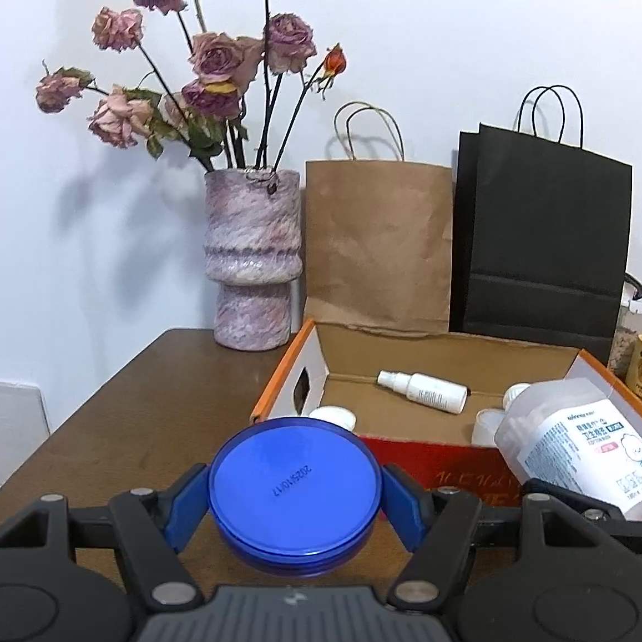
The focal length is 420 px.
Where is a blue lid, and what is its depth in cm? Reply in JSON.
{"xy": [294, 486], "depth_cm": 14.2}
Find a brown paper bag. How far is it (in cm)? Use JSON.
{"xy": [377, 218], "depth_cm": 52.0}
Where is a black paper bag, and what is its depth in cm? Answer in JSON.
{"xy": [541, 211], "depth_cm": 43.9}
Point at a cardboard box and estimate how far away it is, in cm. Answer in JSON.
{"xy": [331, 364], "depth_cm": 46.9}
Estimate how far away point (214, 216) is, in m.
0.486
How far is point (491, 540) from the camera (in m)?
0.092
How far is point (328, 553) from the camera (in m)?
0.122
